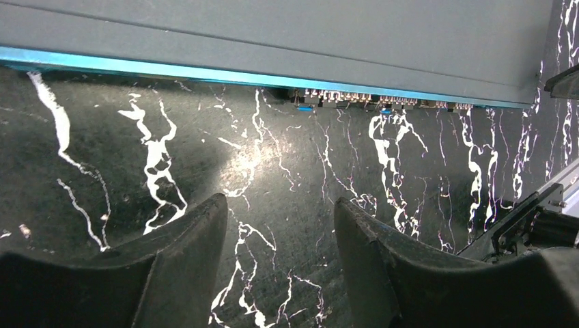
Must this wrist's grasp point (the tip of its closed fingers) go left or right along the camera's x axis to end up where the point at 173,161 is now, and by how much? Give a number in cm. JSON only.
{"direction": "left", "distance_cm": 6.9}

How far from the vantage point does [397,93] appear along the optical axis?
0.708ft

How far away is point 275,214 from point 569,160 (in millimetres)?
581

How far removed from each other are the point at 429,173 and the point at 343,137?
13.2cm

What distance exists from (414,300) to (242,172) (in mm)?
167

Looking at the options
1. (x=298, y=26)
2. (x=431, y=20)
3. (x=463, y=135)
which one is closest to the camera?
(x=298, y=26)

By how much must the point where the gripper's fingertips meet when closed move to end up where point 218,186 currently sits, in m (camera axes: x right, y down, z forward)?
(-0.044, -0.004, 0.058)

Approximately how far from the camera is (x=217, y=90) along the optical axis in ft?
0.641

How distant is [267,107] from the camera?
0.705 ft

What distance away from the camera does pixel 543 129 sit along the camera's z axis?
1.445ft

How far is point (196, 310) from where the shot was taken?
95mm

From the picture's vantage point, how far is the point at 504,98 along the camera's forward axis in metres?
0.289

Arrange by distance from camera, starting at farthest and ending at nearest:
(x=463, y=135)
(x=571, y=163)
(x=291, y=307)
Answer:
(x=571, y=163) > (x=463, y=135) > (x=291, y=307)

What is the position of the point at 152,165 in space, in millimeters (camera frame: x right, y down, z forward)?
(-82, -1, 184)

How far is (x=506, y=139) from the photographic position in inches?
15.43

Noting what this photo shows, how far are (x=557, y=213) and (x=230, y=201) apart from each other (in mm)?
505

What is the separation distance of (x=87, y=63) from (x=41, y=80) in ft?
0.160

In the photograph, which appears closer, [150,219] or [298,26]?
[298,26]

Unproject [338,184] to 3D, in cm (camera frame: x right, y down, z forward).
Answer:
(4.8, 1.5, 26.0)

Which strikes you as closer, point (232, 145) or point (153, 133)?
point (153, 133)

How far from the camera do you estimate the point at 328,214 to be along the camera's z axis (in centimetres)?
26.1

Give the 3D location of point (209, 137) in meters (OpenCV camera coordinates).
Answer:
(-0.050, -0.020, 0.198)

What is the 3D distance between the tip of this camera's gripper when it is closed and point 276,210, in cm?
8.6

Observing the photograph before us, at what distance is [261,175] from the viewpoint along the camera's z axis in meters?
0.222

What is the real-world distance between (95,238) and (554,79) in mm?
454

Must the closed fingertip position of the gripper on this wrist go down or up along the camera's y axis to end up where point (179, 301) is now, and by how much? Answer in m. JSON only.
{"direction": "down", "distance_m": 0.019}
